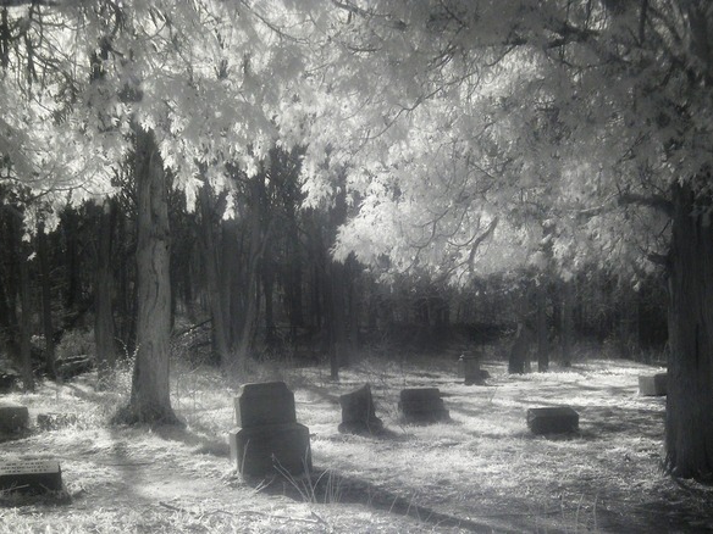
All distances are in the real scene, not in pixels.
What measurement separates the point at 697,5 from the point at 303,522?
545 centimetres

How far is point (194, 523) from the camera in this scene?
288 inches

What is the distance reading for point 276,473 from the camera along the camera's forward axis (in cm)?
944

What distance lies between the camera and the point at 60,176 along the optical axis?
816cm

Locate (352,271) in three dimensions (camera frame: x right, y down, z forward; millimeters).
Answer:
(-181, 174, 33746)

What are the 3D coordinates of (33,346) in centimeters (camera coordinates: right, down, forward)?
(-1240, 307, 3113)

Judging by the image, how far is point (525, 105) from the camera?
7.52m

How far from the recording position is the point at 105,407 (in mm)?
15384

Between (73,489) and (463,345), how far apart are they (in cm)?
3268

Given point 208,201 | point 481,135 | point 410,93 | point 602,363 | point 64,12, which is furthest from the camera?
point 602,363

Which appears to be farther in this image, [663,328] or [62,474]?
[663,328]

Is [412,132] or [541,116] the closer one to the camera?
[541,116]

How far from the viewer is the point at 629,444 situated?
37.0 feet

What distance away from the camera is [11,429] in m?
13.8

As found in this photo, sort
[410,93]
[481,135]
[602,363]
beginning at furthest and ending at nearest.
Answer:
[602,363]
[481,135]
[410,93]

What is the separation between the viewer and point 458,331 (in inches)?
1661

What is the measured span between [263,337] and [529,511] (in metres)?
29.2

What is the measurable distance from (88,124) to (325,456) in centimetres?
549

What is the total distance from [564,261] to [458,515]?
6.01m

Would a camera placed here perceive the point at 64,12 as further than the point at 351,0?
No

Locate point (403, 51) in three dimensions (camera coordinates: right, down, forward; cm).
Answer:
(39, -181, 697)

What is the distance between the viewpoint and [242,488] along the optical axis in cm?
910

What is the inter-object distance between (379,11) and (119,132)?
2.64m
